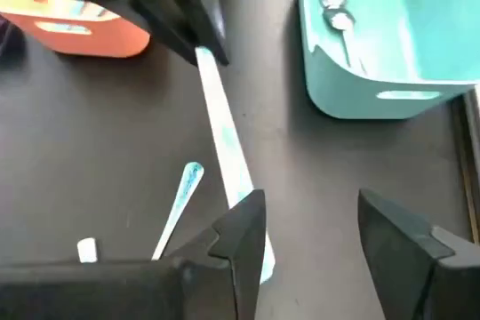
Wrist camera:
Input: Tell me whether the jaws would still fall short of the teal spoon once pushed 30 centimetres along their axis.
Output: No
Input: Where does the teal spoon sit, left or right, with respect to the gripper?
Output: Left
